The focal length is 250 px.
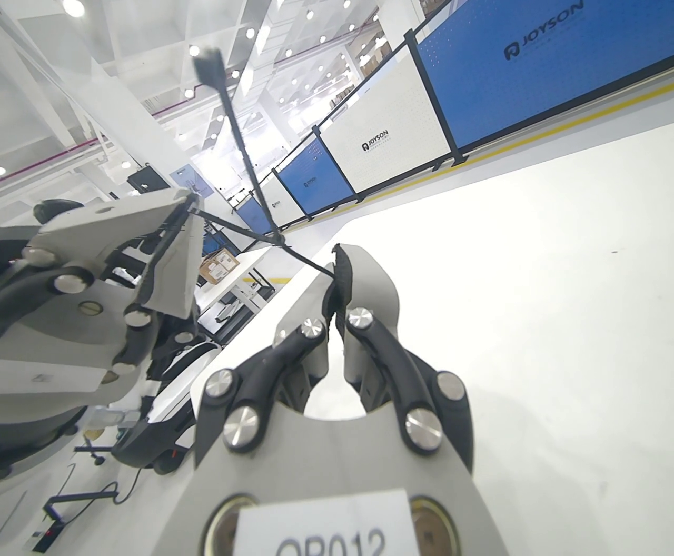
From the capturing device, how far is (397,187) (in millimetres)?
2589

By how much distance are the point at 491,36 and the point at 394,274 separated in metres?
2.144

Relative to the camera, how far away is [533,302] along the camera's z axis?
207 millimetres

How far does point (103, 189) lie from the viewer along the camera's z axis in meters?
4.911

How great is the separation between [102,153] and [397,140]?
21.980 feet

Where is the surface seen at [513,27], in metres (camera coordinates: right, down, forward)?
(1.080, -1.500, 1.478)

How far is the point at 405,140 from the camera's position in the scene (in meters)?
2.310

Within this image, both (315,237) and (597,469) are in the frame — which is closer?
(597,469)

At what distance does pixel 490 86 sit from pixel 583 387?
231.1cm

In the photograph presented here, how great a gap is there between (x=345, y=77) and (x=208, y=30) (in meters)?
3.065

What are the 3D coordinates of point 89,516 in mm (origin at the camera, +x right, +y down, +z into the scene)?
(-1802, 1789, 1633)

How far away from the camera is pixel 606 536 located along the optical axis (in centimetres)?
10.4

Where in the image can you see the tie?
(247, 166)

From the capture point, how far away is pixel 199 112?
5522 mm

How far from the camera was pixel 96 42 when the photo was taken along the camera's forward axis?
3.929 metres

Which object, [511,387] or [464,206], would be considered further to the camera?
[464,206]

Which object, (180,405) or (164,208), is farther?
(180,405)

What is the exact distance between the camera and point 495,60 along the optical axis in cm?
162.5
